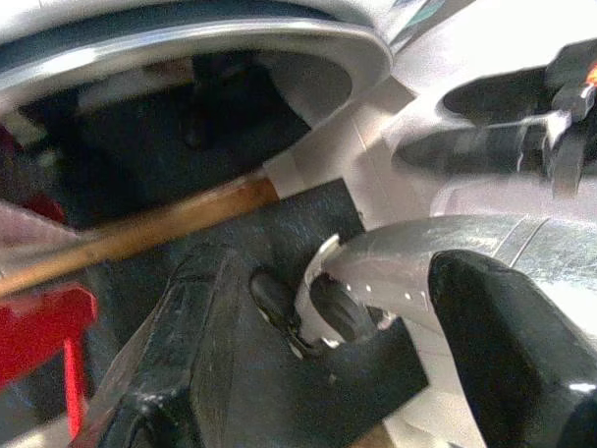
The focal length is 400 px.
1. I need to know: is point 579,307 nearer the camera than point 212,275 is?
no
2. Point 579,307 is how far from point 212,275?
7.0 inches
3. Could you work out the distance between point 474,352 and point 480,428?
0.6 inches
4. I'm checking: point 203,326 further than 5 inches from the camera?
no
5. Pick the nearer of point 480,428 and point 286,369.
point 480,428
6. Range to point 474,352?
3.1 inches
